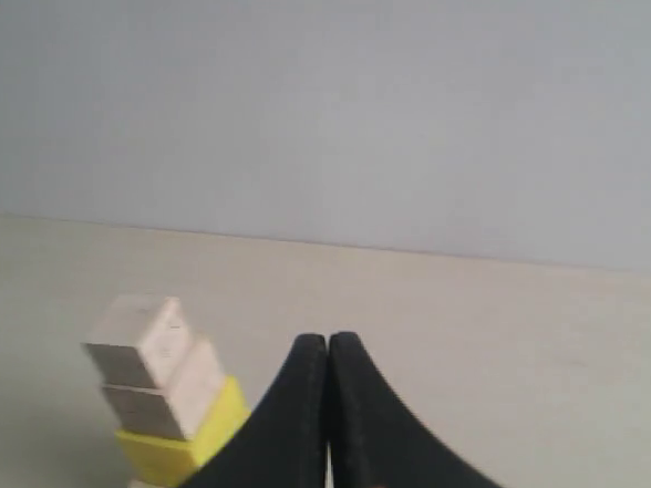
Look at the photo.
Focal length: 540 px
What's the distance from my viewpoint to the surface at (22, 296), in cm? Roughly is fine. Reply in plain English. Measured from the camera, the surface at (22, 296) is 77 cm away.
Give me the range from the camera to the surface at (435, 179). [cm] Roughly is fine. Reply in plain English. The camera sees the surface at (435, 179) at a depth of 61 cm.
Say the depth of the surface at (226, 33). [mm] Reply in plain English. The camera sees the surface at (226, 33) at a depth of 585 mm.
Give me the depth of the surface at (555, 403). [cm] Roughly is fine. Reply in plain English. From the lens, the surface at (555, 403) is about 50 cm away.
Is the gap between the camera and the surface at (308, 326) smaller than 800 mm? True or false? True.
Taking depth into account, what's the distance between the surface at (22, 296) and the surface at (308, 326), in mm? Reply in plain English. The Euclidean distance from the surface at (22, 296) to the surface at (308, 326) measures 426 mm.
